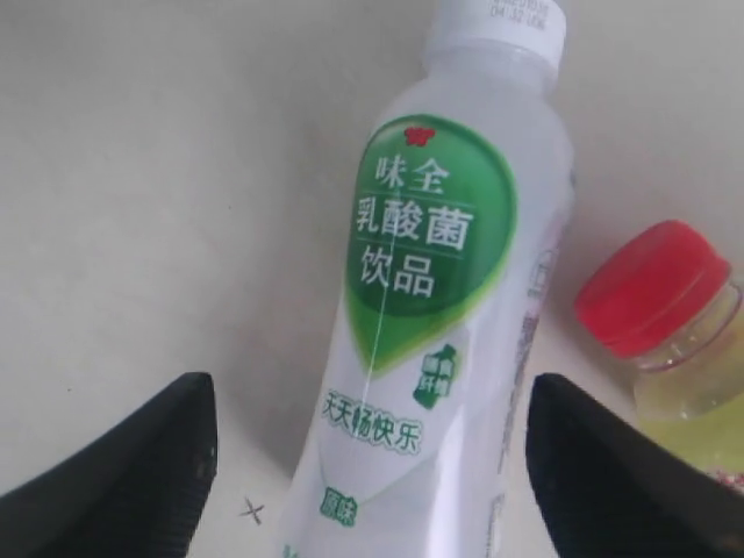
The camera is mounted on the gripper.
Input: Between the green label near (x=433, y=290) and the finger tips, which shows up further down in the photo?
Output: the finger tips
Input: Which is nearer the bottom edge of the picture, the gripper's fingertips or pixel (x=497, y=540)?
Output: pixel (x=497, y=540)
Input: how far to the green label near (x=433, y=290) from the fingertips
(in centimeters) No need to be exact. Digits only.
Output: 4
